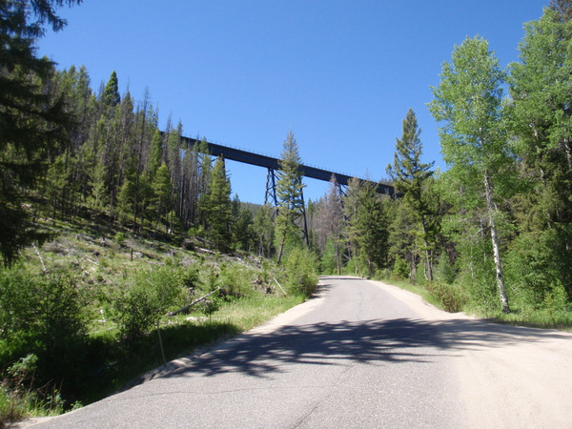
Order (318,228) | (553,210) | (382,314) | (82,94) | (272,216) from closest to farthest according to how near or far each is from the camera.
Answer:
(382,314) < (553,210) < (272,216) < (82,94) < (318,228)

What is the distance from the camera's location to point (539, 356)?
18.1 ft

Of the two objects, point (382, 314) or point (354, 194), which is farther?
point (354, 194)

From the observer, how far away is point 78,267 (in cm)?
1572

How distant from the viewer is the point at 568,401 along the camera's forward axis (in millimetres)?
3660

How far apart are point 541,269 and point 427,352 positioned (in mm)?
10561

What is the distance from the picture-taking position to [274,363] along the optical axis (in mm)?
5883

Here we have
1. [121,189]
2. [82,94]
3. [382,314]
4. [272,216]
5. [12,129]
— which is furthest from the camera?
[82,94]

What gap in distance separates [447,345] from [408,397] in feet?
10.6

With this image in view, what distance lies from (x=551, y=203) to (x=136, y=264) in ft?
71.7

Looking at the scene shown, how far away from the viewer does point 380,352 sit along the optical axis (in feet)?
20.5

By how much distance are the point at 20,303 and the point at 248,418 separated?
6.42 meters

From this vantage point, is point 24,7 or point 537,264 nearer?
point 24,7

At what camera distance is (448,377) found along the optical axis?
4.62m

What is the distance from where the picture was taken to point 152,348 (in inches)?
316

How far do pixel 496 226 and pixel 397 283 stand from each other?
15.3 meters

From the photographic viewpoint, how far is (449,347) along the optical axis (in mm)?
6441

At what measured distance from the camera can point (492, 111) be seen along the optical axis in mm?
11719

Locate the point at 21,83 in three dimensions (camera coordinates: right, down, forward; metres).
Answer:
(-5.62, -2.78, 6.92)

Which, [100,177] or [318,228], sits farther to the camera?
[318,228]

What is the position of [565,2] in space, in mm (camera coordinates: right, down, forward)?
(15105, -11451, 17594)

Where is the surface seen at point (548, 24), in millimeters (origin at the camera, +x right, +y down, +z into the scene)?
(12290, -8900, 15250)

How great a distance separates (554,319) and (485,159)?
17.8 feet
